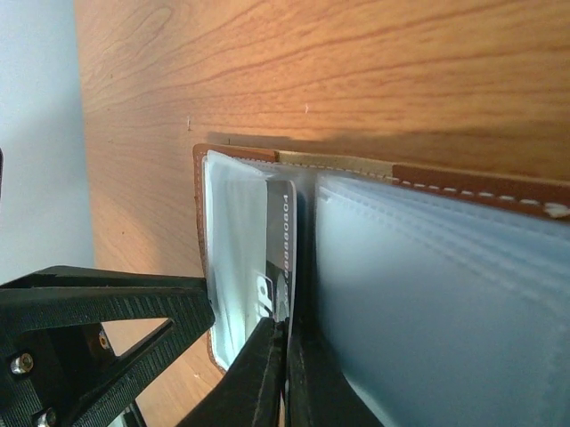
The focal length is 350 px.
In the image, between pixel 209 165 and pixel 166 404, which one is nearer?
pixel 209 165

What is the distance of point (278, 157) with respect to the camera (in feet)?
0.365

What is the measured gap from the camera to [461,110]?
0.209ft

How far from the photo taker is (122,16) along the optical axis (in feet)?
0.786

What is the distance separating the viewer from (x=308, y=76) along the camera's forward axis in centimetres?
9.6

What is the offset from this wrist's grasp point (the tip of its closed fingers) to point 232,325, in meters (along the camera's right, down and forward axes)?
(-0.022, 0.011, 0.037)

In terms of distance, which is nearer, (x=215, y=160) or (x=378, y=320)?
(x=378, y=320)

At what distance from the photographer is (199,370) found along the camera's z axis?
0.191m

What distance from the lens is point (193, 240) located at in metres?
0.177

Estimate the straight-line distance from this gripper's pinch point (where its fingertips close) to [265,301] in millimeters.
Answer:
15

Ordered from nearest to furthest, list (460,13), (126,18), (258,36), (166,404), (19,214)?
(460,13)
(258,36)
(126,18)
(166,404)
(19,214)

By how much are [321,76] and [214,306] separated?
0.099 metres

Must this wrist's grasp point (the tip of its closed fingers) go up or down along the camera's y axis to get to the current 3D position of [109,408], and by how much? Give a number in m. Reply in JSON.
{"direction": "down", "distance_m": 0.038}

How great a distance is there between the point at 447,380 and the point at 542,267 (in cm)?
2.8

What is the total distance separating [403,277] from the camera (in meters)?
0.072

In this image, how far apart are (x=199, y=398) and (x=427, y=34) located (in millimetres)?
206

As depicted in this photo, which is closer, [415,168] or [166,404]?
[415,168]

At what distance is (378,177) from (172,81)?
0.138 m

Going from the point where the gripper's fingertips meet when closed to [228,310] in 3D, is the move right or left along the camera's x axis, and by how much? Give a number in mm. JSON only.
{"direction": "left", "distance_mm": 23}

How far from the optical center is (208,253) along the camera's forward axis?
140 mm

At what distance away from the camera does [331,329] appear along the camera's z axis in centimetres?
9.1

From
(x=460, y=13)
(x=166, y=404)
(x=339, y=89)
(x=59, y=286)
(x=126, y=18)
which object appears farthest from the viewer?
(x=166, y=404)

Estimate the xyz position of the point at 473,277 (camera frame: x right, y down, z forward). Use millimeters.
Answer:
(33, 12, 60)

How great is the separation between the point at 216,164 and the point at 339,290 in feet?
0.218

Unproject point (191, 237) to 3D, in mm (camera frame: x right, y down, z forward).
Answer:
(-48, 13, 179)

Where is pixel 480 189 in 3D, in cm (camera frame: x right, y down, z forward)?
(3.5, -0.4, 6.2)
